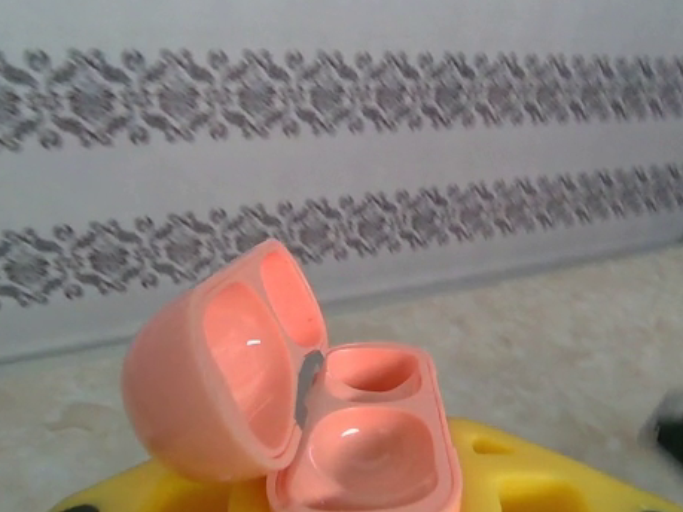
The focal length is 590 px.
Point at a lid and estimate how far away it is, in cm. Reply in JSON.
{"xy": [216, 408], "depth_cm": 5.5}
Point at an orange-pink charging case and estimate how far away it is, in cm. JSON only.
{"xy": [365, 481], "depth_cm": 6.8}
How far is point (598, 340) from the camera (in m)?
0.58
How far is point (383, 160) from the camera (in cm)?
54.3
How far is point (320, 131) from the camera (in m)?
0.50
